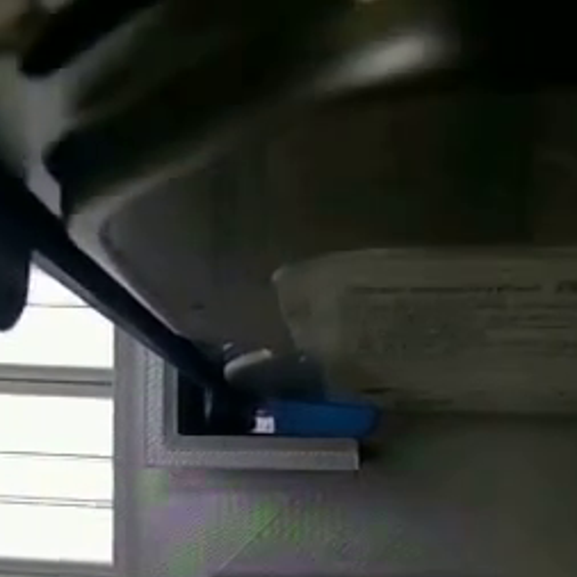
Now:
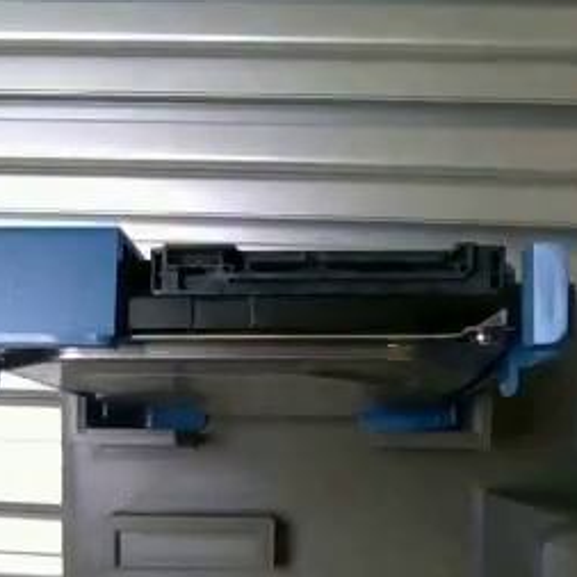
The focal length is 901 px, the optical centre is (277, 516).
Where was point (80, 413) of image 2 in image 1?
[169, 407]
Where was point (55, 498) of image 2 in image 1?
[100, 553]
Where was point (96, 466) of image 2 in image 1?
[174, 500]
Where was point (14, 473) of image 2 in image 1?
[29, 510]
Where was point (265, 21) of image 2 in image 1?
out of view
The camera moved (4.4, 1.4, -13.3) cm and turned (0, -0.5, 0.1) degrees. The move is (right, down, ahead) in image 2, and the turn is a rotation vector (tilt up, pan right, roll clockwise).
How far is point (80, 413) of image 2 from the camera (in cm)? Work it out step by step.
Same point in image 1: (169, 407)
Lens distortion: small
Corrected for the turn = (169, 407) rotated by (0, 0.5, -0.1) degrees = (177, 407)
Parallax in x = 177 − 80 = 97 px
Pixels from centre = 177 − 277 = -100 px
Depth = (focal length × move right − pixels from centre × move ahead) / parallax = (901 × 4.4 − (-100) × (-13.3)) / 97 = (3964.4 − 1330) / 97 = 2634.4 / 97 = 27.2 cm
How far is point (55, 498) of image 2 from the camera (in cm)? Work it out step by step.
Same point in image 1: (100, 553)
Lens distortion: small
Corrected for the turn = (100, 553) rotated by (0, 0.5, -0.1) degrees = (108, 553)
Parallax in y = 553 − 498 = 55 px
Pixels from centre = 553 − 516 = 37 px
Depth = (focal length × move down − pixels from centre × move ahead) / parallax = (901 × 1.4 − 37 × (-13.3)) / 55 = (1261.4 − (-492.1)) / 55 = 1753.5 / 55 = 31.9 cm
